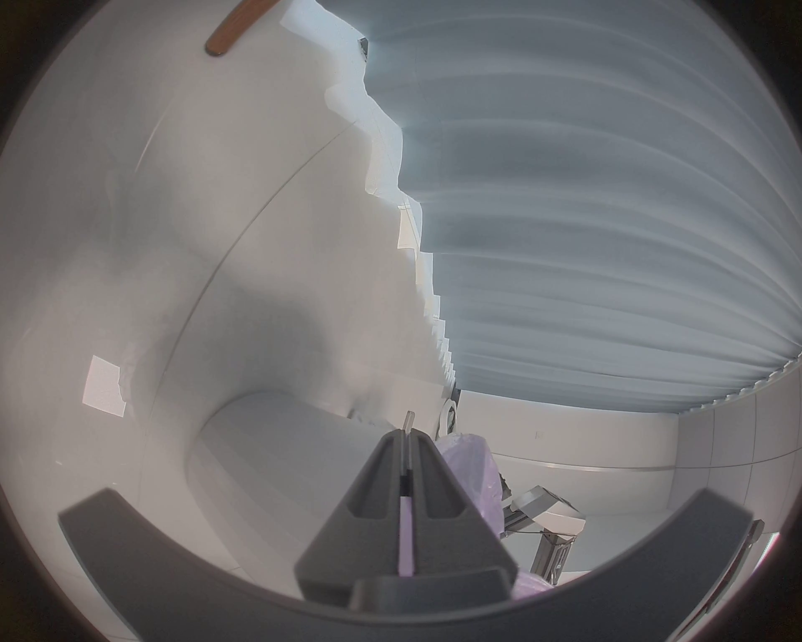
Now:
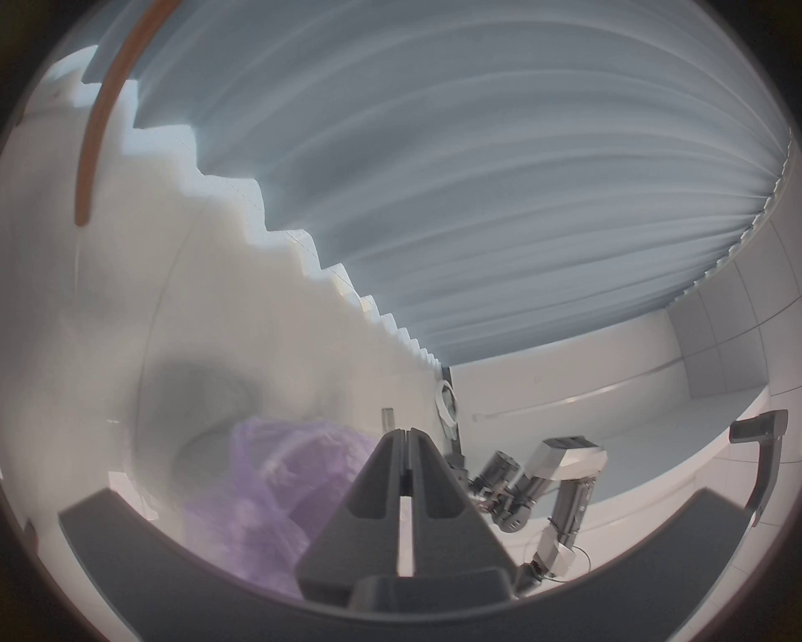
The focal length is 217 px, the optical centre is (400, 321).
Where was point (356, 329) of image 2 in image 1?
[416, 323]
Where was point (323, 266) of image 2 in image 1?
[422, 248]
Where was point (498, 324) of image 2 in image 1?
[534, 369]
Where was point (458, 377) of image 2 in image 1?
[465, 402]
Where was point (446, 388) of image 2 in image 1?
[452, 409]
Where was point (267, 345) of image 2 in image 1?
[351, 308]
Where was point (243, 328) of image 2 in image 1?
[338, 278]
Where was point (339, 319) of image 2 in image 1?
[408, 307]
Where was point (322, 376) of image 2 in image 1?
[380, 360]
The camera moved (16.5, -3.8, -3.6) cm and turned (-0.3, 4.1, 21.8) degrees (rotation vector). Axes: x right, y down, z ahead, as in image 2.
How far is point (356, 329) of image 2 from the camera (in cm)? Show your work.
Same point in image 1: (416, 323)
Lens distortion: small
Corrected for the turn = (416, 323) rotated by (0.3, -4.1, -21.8) degrees = (400, 319)
Parallax in x = 400 - 356 = 44 px
Pixels from centre = 400 - 400 = 0 px
Depth = (focal length × move right - pixels from centre × move ahead) / parallax = (217 × 16.5 - 0 × (-3.6)) / 44 = (3580.5 - 0) / 44 = 3580.5 / 44 = 81.4 cm
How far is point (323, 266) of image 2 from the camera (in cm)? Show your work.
Same point in image 1: (422, 248)
Lens distortion: small
Corrected for the turn = (422, 248) rotated by (0.3, -4.1, -21.8) degrees = (378, 247)
Parallax in x = 378 - 323 = 55 px
Pixels from centre = 378 - 400 = -22 px
Depth = (focal length × move right - pixels from centre × move ahead) / parallax = (217 × 16.5 - (-22) × (-3.6)) / 55 = (3580.5 - 79.2) / 55 = 3501.3 / 55 = 63.7 cm
